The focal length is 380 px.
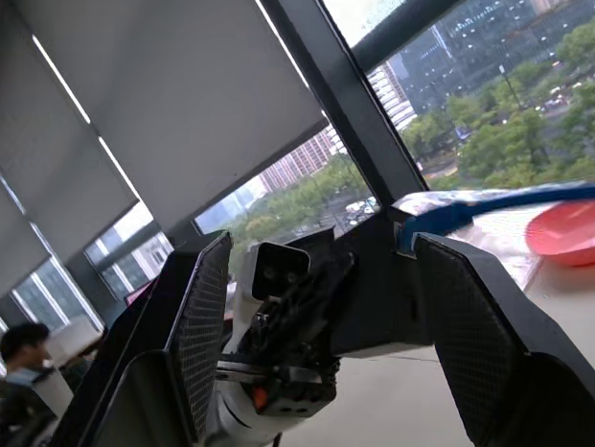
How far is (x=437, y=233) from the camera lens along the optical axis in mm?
108

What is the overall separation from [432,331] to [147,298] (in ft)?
0.220

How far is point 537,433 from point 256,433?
0.209 meters

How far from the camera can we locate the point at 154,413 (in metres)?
0.063

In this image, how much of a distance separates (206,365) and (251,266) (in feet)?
0.597

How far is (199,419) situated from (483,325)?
5.5 centimetres

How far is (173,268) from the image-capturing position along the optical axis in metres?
0.076

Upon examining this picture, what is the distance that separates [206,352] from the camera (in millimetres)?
75

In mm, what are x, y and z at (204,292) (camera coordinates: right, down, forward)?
(-19, 14, 76)

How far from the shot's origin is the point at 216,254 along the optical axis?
87 mm

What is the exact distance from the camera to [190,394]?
0.067 m

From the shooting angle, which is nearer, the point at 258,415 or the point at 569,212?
the point at 258,415

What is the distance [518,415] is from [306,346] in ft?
0.467

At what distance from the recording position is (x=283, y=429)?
23.8cm

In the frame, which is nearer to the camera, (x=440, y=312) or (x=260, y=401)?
(x=440, y=312)

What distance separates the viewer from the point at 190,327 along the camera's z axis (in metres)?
0.066

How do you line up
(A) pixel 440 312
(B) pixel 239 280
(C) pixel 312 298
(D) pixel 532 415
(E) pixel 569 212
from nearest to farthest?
(D) pixel 532 415 < (A) pixel 440 312 < (C) pixel 312 298 < (B) pixel 239 280 < (E) pixel 569 212

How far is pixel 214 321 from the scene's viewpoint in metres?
0.079

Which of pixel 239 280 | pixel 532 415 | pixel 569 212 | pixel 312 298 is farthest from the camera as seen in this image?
pixel 569 212

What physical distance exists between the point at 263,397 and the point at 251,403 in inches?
0.63

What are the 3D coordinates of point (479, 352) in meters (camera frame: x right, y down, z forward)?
(0.034, 0.024, 0.070)

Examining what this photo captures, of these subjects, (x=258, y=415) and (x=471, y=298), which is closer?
(x=471, y=298)

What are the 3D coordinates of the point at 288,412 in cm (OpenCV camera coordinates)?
(-0.5, 11.0, 21.9)
